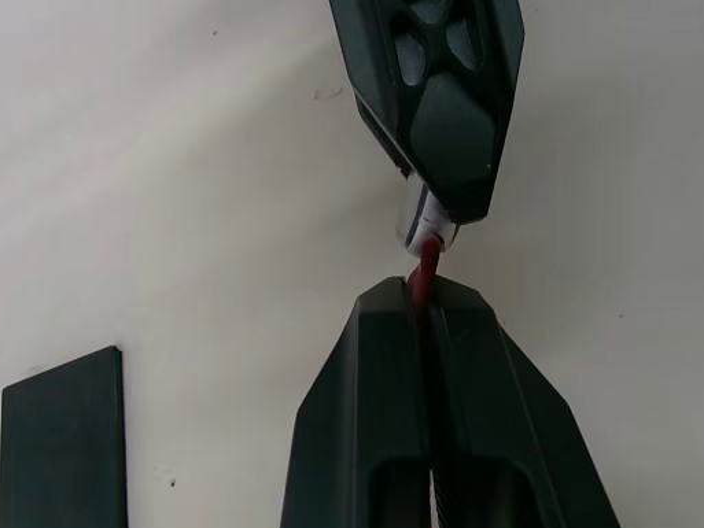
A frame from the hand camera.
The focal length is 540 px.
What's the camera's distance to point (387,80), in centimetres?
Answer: 7.7 cm from the camera.
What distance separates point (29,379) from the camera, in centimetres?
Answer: 21.8 cm, roughly.
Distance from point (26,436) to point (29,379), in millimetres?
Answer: Estimated: 22 mm.
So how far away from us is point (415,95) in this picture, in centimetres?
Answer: Estimated at 7.9 cm.
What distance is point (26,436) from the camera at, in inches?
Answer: The depth is 8.2 in.
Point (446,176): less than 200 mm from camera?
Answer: yes
